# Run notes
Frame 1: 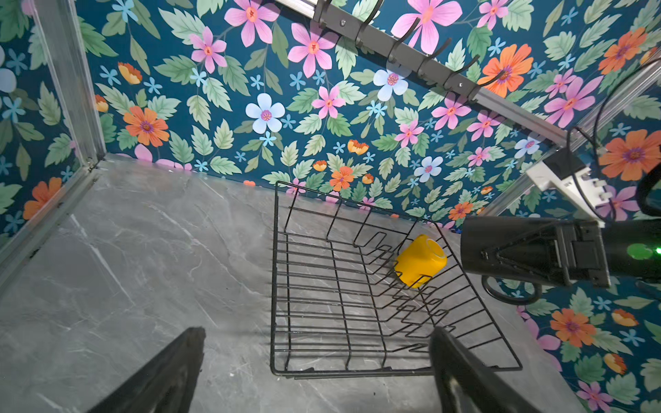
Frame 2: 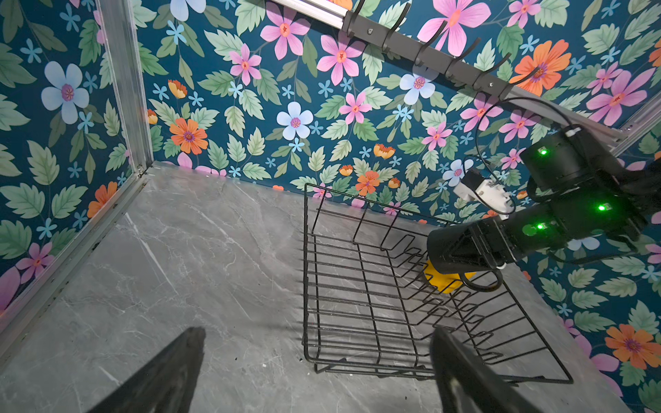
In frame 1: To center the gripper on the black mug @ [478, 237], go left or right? right
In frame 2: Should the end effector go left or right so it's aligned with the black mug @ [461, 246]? right
